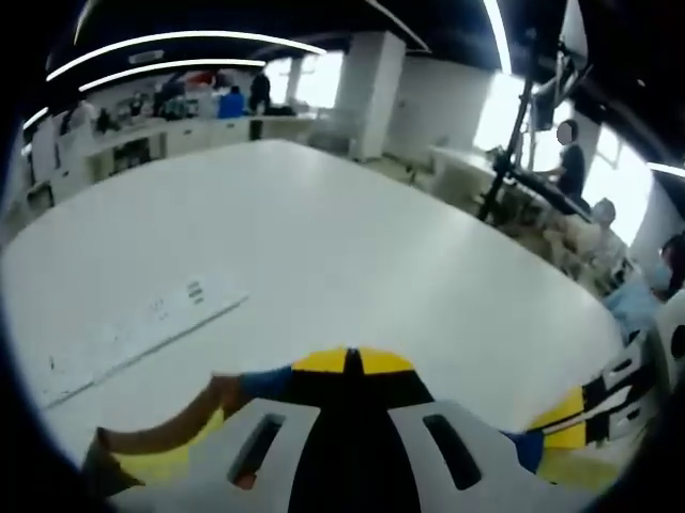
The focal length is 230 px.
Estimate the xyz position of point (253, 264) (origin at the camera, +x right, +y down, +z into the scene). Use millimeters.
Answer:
(-94, 13, 205)

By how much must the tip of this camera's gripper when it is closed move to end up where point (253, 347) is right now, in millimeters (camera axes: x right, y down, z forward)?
(-65, 17, 14)

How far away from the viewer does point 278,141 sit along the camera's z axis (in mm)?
705

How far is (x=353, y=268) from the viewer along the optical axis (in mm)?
229

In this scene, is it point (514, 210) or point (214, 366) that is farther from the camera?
point (514, 210)

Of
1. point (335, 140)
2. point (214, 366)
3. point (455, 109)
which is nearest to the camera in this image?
point (214, 366)

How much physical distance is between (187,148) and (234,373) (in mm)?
2005

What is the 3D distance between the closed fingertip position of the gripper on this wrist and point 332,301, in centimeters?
6.6

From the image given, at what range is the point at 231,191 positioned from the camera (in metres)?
0.323

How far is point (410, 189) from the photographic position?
491 millimetres

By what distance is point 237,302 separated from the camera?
0.165m

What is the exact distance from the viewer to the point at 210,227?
23.9 centimetres

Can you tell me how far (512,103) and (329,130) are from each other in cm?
347.3

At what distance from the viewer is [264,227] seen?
0.854 ft

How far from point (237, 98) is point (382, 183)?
207.8cm

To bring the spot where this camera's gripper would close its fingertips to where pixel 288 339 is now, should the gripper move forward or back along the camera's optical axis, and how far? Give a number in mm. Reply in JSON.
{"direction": "forward", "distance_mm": 27}

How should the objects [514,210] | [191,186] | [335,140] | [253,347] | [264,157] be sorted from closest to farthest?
[253,347]
[191,186]
[264,157]
[514,210]
[335,140]

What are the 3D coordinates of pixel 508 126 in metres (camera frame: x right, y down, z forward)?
(2.876, -2.271, 2.930)

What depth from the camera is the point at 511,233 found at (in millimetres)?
1353

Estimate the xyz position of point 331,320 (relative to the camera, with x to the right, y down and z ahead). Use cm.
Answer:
(-1.5, 5.4, 17.3)

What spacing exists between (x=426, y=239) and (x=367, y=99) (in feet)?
13.556

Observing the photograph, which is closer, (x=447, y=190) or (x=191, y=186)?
(x=191, y=186)

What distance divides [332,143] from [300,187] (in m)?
2.227

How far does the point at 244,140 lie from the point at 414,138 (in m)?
3.482

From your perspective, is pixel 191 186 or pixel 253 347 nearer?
pixel 253 347

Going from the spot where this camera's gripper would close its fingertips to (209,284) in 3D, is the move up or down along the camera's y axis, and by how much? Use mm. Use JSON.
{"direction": "up", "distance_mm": 21}

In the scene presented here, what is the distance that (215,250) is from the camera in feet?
0.682
